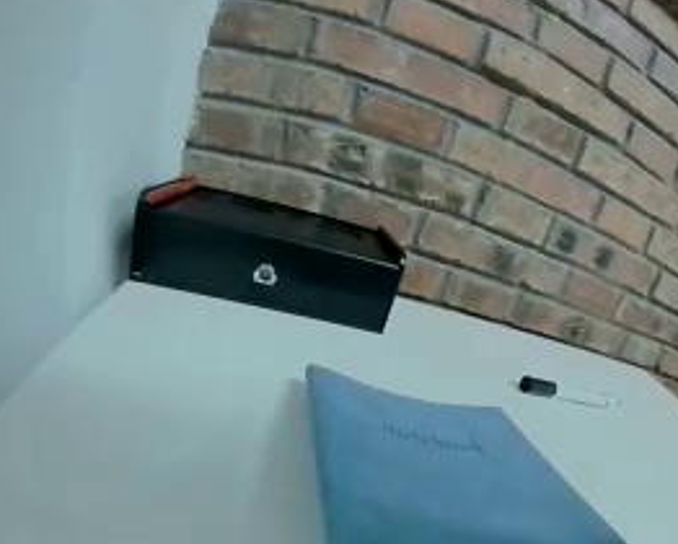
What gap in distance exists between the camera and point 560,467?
23.3 cm

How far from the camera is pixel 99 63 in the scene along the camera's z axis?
0.26 meters

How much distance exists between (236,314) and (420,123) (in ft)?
1.02

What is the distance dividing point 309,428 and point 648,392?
1.844ft

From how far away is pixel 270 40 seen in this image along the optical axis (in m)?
0.43

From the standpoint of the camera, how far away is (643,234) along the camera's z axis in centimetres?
52.5

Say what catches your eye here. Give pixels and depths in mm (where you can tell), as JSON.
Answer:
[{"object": "notebook", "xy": [461, 477]}, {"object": "pen", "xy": [568, 395], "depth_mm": 357}]

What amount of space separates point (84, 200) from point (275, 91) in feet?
0.81

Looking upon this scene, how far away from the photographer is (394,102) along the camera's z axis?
1.496 feet

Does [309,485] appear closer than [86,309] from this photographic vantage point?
Yes

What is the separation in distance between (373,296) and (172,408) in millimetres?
214

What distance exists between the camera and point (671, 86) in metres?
0.46

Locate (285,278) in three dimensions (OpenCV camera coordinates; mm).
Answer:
(-47, 5, 350)

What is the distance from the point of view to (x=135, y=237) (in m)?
0.33

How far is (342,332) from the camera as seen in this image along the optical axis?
35.4 centimetres

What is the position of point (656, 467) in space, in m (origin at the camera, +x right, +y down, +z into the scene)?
(0.295, 0.165, 0.264)

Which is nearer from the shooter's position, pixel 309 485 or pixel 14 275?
pixel 309 485

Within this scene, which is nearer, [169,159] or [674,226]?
[169,159]
